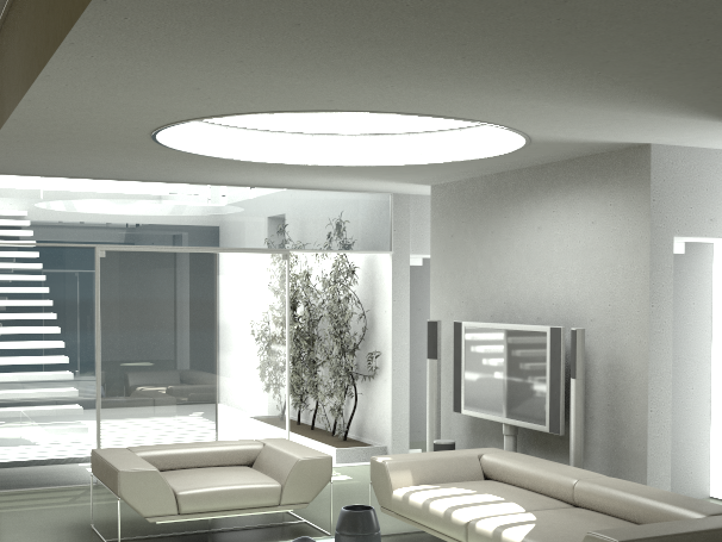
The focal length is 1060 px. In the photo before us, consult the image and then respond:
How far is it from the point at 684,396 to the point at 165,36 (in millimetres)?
4655

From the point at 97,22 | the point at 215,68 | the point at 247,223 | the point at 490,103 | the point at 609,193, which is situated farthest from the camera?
the point at 247,223

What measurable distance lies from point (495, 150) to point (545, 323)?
142 centimetres

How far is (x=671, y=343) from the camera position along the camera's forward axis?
7000mm

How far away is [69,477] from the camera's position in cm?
929

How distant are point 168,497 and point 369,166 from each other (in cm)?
304

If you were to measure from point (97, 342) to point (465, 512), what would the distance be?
4.41m

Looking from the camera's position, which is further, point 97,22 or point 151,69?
point 151,69

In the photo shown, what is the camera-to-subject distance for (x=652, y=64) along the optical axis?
4.58 meters

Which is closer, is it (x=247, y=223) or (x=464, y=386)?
(x=464, y=386)

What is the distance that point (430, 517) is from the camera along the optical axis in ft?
21.0

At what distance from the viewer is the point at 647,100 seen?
5424 millimetres

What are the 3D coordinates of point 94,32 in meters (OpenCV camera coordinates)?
(-1.01, -0.91, 4.14)

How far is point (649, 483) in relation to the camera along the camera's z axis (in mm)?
6914

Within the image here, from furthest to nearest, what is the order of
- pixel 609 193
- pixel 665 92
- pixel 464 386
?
pixel 464 386 > pixel 609 193 > pixel 665 92

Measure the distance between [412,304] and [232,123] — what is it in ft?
11.8

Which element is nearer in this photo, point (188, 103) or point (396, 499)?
point (188, 103)

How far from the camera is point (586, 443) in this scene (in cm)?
753

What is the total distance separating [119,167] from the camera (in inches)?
338

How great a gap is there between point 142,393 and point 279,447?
7.50 feet

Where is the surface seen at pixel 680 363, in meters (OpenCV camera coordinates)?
(2.23, 0.65, 7.25)

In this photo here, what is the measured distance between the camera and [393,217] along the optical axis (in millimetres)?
10599

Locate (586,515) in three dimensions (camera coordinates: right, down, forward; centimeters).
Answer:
(130, 141, 599)
